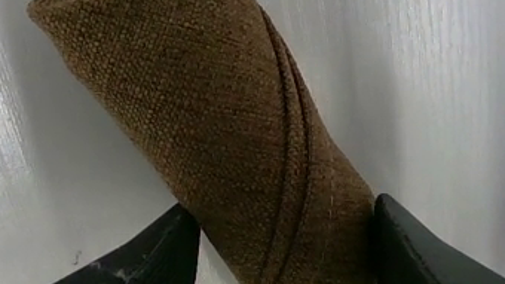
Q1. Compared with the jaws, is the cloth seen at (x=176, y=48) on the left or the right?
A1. left

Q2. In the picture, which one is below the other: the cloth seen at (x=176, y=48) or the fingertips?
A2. the fingertips

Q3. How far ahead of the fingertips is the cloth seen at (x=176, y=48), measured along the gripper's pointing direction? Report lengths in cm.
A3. 1.2 cm

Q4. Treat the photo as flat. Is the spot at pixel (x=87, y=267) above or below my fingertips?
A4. below

